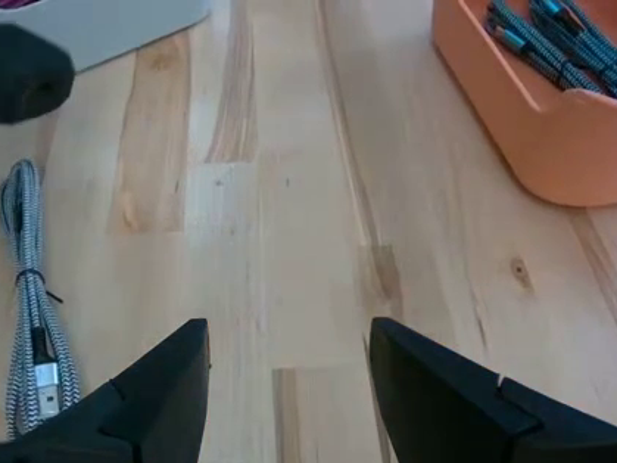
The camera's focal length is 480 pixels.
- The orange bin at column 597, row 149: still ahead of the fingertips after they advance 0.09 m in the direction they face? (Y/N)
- Y
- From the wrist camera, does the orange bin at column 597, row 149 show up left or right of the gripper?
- It's right for the orange bin at column 597, row 149.
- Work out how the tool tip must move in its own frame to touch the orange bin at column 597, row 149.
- It's 0.141 m right, 0.028 m up and 0.120 m forward in the gripper's frame.
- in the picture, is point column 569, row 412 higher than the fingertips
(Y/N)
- N.
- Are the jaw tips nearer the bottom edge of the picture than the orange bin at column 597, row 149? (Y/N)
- Y.
